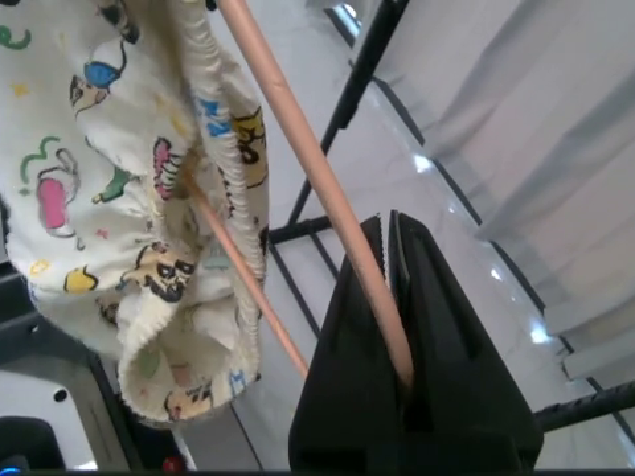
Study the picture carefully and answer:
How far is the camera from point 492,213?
1.473 metres

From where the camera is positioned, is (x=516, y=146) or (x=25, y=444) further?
(x=516, y=146)

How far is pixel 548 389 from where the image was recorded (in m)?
1.292

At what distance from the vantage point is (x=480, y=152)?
5.093 feet

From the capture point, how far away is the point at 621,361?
1.178m

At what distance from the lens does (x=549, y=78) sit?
1.268 m

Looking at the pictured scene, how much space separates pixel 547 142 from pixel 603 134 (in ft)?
0.572

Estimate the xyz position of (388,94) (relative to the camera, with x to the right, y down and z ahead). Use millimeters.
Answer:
(304, -618, 1829)

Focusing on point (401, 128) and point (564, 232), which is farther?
point (401, 128)

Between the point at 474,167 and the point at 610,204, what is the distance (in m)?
0.497

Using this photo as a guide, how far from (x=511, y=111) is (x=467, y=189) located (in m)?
0.325

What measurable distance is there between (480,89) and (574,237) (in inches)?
23.57

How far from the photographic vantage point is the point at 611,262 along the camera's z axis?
1238mm

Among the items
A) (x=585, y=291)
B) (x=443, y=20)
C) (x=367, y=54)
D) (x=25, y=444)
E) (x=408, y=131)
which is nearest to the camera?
(x=25, y=444)

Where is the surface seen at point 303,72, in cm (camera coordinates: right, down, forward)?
(-5.7, -68.3, 177.0)

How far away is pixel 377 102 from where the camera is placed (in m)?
1.827

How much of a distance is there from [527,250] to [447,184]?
1.292ft

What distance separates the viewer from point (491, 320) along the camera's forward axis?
1.369m

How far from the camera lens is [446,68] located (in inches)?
61.69

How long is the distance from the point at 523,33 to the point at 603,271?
788mm

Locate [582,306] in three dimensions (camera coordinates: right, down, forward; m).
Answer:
(0.840, 0.216, 1.293)

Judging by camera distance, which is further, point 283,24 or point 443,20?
point 283,24

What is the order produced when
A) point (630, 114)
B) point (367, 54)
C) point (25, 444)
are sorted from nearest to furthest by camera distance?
point (25, 444) → point (367, 54) → point (630, 114)
